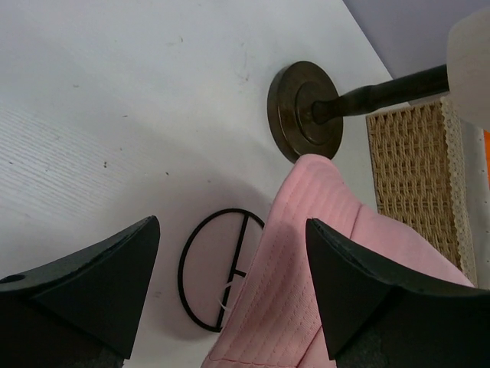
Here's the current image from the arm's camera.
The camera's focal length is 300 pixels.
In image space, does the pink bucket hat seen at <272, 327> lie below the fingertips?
yes
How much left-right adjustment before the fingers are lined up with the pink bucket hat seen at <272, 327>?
right: 2.1 centimetres
